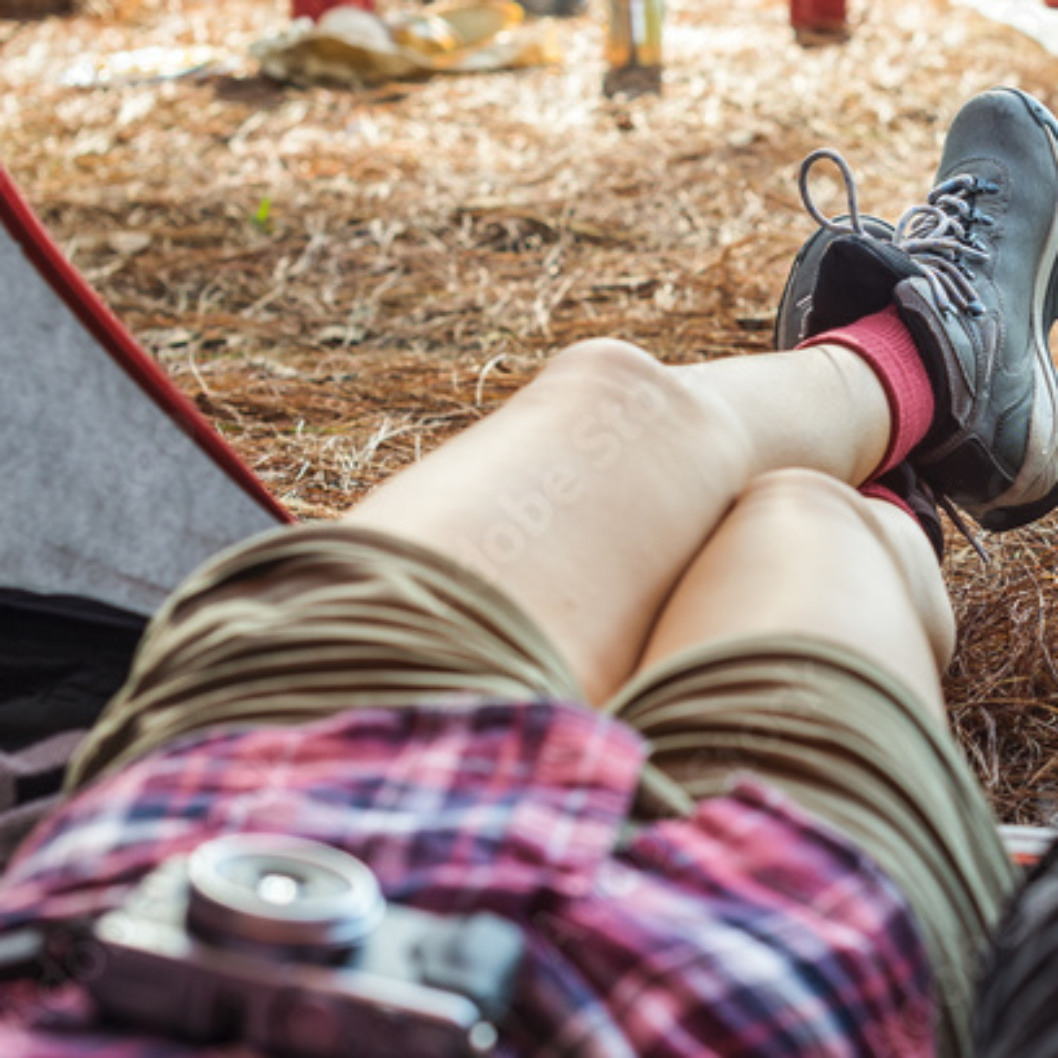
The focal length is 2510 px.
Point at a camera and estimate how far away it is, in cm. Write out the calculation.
Position in the image: (302, 965)
Edge pixels: (94, 924), (509, 1002)
Apparent size = √((509 - 94)² + (1002 - 924)²) = 422 px
True size ≈ 13.1 cm
Depth = focal length · true size / apparent size = 2510 · 13.1 / 422 = 77.9 cm
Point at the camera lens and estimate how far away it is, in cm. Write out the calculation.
Position in the image: (281, 895)
Edge pixels: (188, 882), (382, 911)
Apparent size = √((382 - 188)² + (911 - 882)²) = 196 px
True size ≈ 6.2 cm
Depth = focal length · true size / apparent size = 2510 · 6.2 / 196 = 79.4 cm
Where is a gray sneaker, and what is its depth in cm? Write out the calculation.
Position in the image: (971, 302)
Edge pixels: (965, 105), (997, 530)
Apparent size = √((997 - 965)² + (530 - 105)²) = 426 px
True size ≈ 24.8 cm
Depth = focal length · true size / apparent size = 2510 · 24.8 / 426 = 146.1 cm
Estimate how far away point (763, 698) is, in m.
0.936
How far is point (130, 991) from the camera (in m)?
0.781
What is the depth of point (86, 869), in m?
0.831
